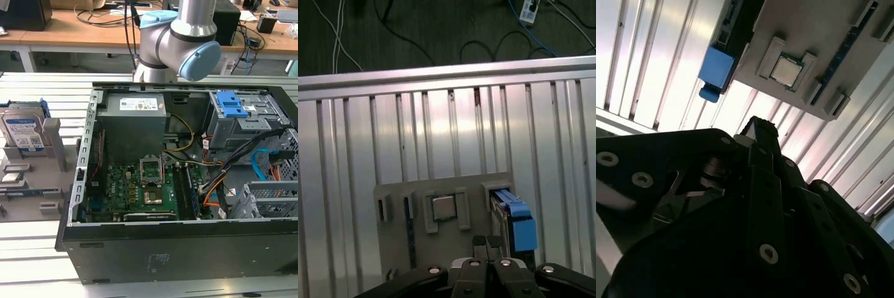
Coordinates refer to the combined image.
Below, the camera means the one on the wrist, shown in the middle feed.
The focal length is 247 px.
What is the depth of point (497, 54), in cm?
119.2
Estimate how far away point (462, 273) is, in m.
0.103
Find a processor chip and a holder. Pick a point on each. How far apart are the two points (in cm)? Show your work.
Processor chip: pixel (443, 208), depth ~ 35.5 cm
Holder: pixel (397, 245), depth ~ 36.1 cm
Difference in the image plane ~ 8.9 cm
Depth difference = 36.1 - 35.5 = 0.6 cm
Distance = sqrt(difference in the image plane**2 + depth difference**2) = sqrt(8.9**2 + 0.6**2) = 8.9 cm
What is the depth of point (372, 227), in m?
0.368
